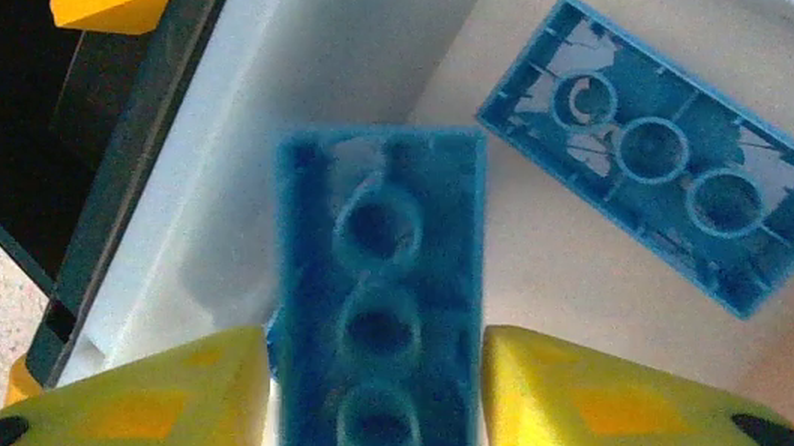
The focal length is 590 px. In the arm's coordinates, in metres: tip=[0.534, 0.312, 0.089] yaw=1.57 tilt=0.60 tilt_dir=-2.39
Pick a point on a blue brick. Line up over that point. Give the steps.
Blue brick: pixel (381, 204)
Spot straight below the gripper: (374, 355)
Offset right in the picture: about 0.003 m
Offset up in the picture: about 0.024 m
Picture right, in the arm's axes = (cos(yaw), sin(yaw)) = (cos(1.57), sin(1.57)) = (0.001, 1.000)
Picture up, in the arm's axes = (-sin(yaw), cos(yaw)) = (-1.000, 0.001)
Move = offset right * picture right + offset up * picture up = 0.003 * (0.001, 1.000) + 0.024 * (-1.000, 0.001) = (-0.024, 0.003) m
Goal = tip + move = (0.534, 0.312) + (-0.024, 0.003) = (0.510, 0.315) m
Distance to move = sqrt((-0.024)^2 + 0.003^2) = 0.024 m
Lined up to begin with (within 0.02 m)? 0.024 >= 0.02, so no
